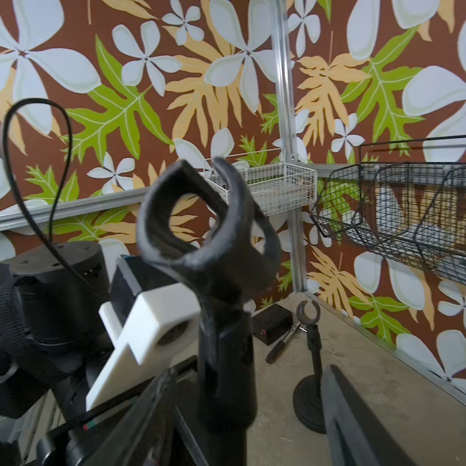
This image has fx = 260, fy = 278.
**What left-right and up-down translation of the end effector aligns it with the black C-shaped clip seen at (223, 258), leaving depth alone? Roughly is fine. Use a full sentence.**
For the TCP to aim directly at the black C-shaped clip seen at (223, 258), the required in-plane correction is 1 centimeter to the left and 5 centimeters up.

